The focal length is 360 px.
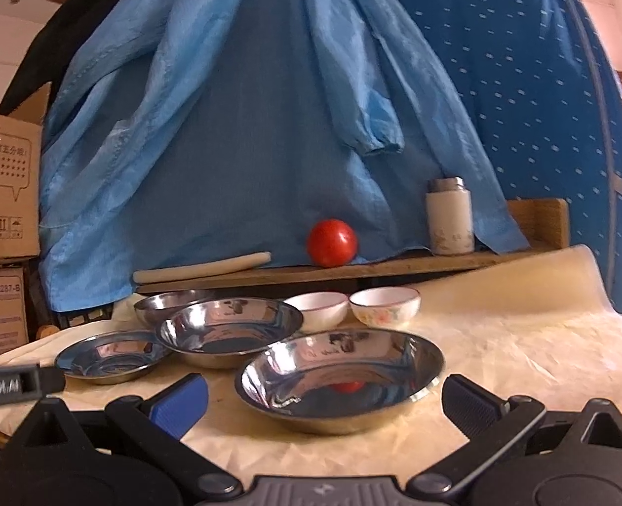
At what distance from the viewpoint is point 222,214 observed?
587 millimetres

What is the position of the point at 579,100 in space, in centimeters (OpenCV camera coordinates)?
(42.8, -26.1, 43.6)

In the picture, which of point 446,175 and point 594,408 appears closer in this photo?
point 594,408

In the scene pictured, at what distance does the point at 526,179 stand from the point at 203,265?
0.54m

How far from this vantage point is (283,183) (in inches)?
22.46

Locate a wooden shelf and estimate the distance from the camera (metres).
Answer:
(370,268), 0.482 metres

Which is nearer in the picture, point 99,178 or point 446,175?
point 99,178

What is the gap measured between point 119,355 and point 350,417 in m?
0.33

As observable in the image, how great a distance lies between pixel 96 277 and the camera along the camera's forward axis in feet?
1.68

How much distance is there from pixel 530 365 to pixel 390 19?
51.9 cm

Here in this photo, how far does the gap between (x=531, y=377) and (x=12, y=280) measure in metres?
0.61

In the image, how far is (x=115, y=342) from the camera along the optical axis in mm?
419

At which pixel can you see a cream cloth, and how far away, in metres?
(518,341), 0.310 metres

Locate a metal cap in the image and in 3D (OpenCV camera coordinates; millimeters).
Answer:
(446, 185), at (189, -98, 484)

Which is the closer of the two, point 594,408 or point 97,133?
point 594,408

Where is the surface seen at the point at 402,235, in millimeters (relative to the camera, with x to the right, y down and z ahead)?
(138, -27, 543)

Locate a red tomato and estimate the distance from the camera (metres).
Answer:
[331, 243], 0.498 metres

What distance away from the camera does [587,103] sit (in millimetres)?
430

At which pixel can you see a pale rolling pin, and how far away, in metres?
[202,267], 0.558 metres

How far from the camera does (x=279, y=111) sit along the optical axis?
55.3 centimetres

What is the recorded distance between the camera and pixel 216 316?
41.8cm

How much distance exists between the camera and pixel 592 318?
31.8cm
